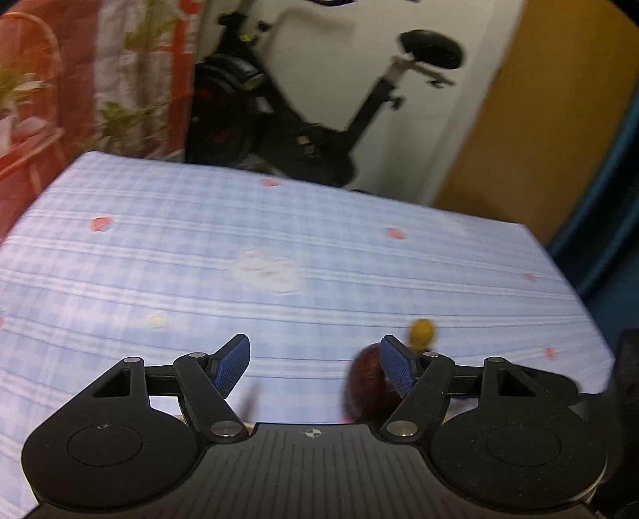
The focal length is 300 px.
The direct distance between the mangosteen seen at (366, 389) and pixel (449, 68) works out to 35.9 inches.
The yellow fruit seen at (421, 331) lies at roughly 9.4 inches from the camera.
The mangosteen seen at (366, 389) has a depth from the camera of 6.3 inches.
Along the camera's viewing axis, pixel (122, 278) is 8.3 inches out.
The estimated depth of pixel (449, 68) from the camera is 26.4 inches.
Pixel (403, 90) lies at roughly 38.8 inches from the camera.
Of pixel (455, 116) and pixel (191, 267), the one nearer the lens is pixel (191, 267).
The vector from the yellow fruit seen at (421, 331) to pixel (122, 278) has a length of 10.0 inches.
